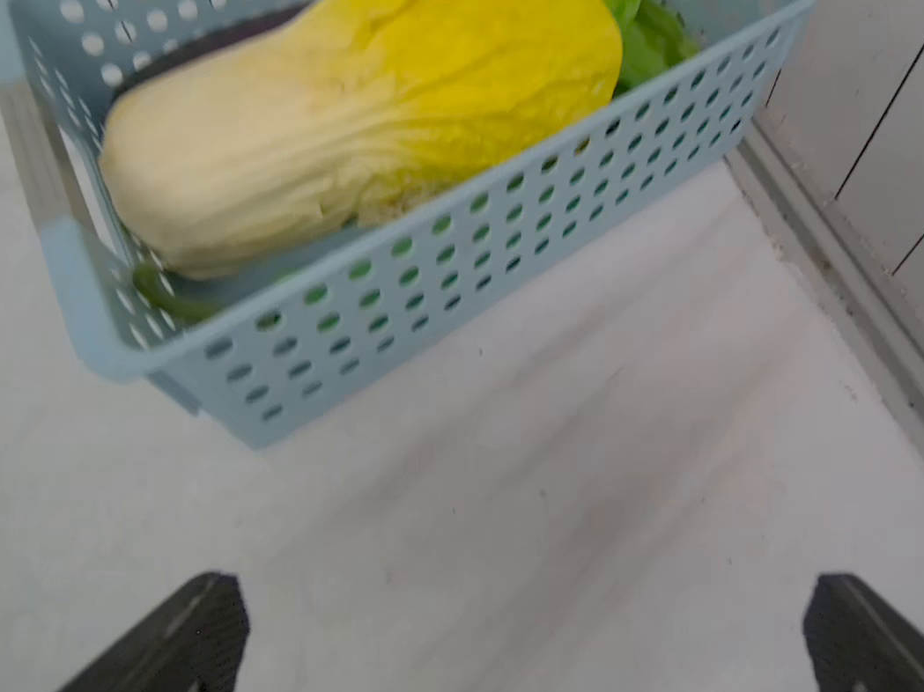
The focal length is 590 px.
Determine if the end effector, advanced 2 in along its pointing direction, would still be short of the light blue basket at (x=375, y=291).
Yep.
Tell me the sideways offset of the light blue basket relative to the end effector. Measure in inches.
Left: 2.0 in.
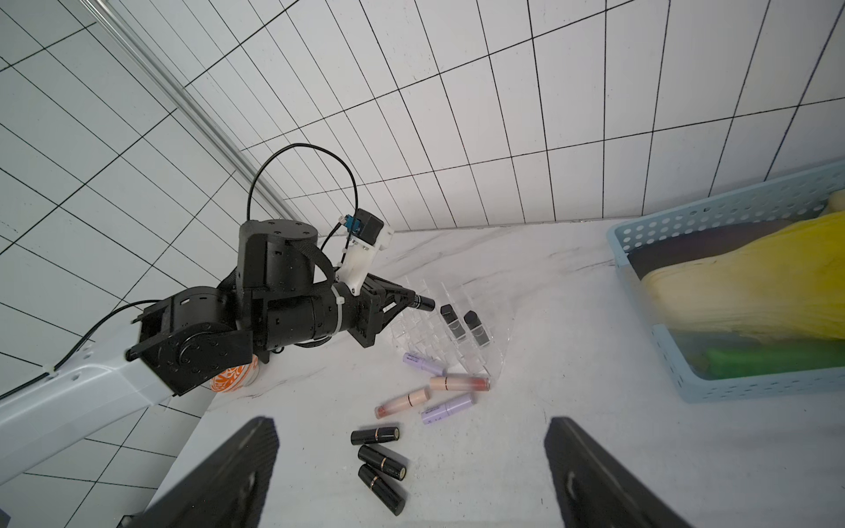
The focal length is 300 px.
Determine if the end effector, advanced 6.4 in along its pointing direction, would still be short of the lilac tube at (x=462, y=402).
Yep.
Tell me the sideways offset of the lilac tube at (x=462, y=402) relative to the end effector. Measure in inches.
Right: 2.9 in.
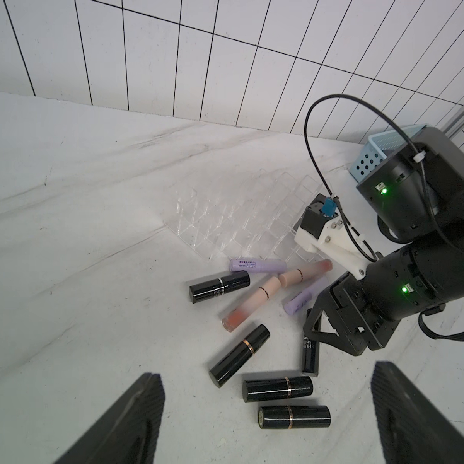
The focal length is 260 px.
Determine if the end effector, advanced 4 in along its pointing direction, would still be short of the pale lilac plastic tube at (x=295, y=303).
Yep.
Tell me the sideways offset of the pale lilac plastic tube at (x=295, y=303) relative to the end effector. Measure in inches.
Right: 2.2 in.
